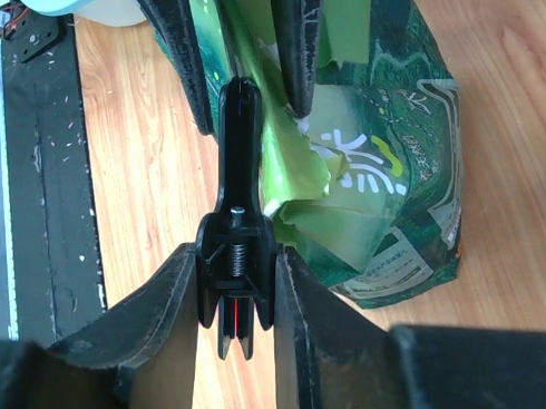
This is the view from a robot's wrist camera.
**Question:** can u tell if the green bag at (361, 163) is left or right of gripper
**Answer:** right

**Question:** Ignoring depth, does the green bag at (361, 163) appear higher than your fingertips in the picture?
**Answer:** yes

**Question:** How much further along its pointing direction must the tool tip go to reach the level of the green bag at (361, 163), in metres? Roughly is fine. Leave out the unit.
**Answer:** 0.04

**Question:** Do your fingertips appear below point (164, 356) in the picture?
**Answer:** no

